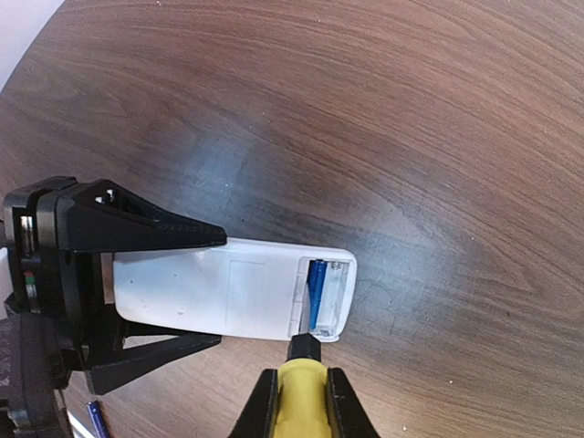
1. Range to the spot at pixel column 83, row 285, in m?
Approximately 0.130 meters.
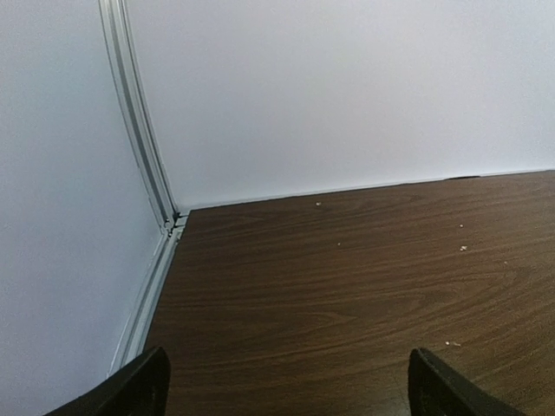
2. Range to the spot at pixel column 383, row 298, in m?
Approximately 0.263 meters.
